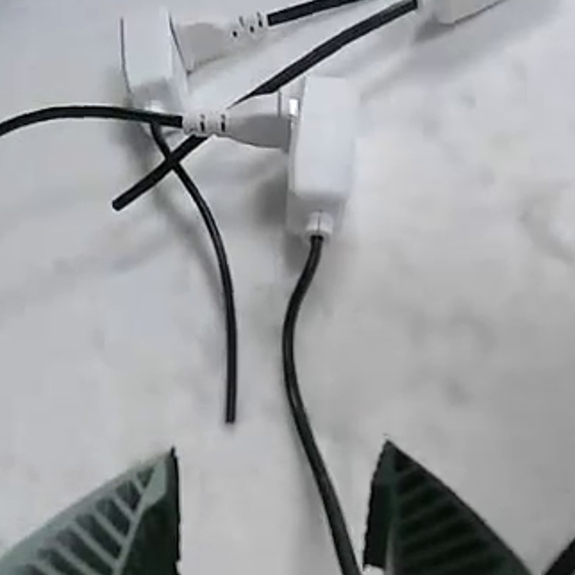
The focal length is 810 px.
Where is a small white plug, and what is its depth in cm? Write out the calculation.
Location: (324, 141)
Edge pixels: (289, 154), (353, 159)
Apparent span = √((353 - 289)² + (159 - 154)²) = 64 px
Physical span ≈ 1.8 cm
Depth = focal length · physical span / apparent span = 810 · 1.8 / 64 = 22.8 cm
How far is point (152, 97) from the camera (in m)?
0.28
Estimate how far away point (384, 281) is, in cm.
22.9
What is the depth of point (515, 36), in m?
0.25
